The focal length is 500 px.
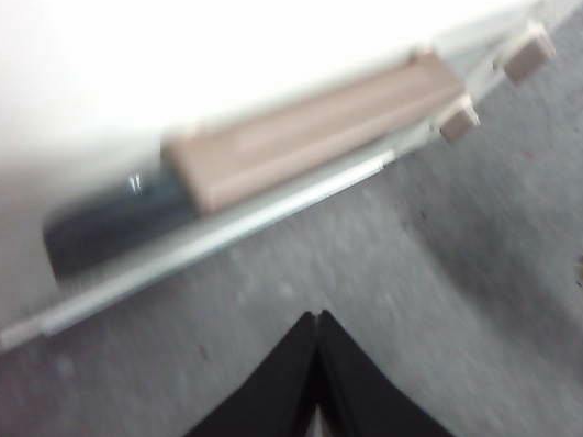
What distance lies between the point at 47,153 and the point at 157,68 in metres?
0.042

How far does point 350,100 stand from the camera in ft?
0.652

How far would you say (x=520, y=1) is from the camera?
244mm

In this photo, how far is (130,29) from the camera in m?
0.163

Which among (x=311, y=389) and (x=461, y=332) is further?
(x=461, y=332)

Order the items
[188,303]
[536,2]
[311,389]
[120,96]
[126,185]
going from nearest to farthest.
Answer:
1. [311,389]
2. [120,96]
3. [126,185]
4. [536,2]
5. [188,303]

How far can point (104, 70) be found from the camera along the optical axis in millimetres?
154

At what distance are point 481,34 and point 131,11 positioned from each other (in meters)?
0.177

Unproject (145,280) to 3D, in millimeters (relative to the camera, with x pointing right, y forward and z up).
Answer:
(-97, 341, -41)

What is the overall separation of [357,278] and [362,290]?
10 mm

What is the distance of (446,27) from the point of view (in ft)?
0.723

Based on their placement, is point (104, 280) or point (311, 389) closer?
point (311, 389)

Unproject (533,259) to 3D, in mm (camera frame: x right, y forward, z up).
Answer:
(223, 453, -38)

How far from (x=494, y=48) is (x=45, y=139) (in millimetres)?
251

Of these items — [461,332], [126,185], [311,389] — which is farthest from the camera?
[461,332]

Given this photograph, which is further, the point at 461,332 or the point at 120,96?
the point at 461,332

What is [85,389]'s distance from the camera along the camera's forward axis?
0.307 metres

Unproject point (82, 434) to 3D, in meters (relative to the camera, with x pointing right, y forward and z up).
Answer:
(-0.119, 0.298, -0.124)

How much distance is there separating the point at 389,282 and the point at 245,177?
254mm

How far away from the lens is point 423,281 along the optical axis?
40.8 cm

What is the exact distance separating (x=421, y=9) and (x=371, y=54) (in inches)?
1.43

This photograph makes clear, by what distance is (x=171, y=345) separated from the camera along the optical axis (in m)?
0.331

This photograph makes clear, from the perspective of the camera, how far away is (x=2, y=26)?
0.150m
